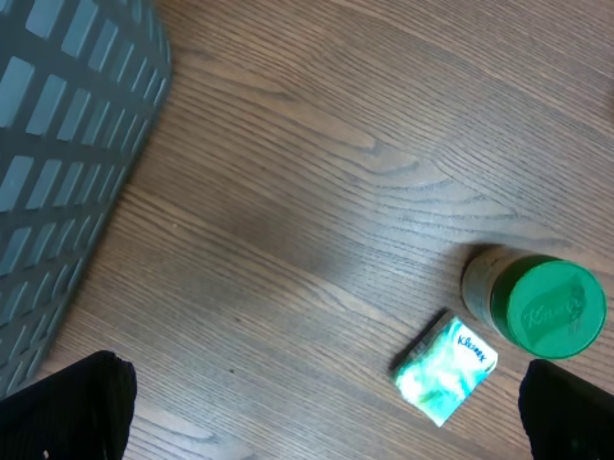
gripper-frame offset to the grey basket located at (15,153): left 124 millimeters, up 27 millimeters and forward 93 millimeters
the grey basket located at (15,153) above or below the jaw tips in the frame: above
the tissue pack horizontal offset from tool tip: right 98 millimeters
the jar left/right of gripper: right
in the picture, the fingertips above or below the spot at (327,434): above
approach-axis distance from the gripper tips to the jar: 145 millimeters
